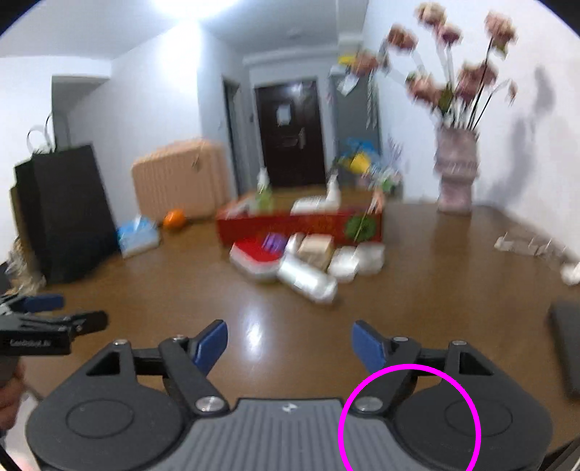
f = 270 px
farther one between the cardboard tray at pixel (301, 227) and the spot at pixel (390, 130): The spot at pixel (390, 130).
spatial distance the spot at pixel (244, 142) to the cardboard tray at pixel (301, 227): 4.20 metres.
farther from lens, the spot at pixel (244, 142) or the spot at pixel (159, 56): The spot at pixel (244, 142).
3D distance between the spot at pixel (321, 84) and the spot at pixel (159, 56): 2.90 metres.
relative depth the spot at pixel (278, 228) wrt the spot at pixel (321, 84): -3.61 metres.
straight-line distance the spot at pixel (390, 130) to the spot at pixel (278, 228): 2.37 metres.
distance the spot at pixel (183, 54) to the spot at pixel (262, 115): 2.39 metres.
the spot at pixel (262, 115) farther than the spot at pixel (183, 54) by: 2.25 metres.
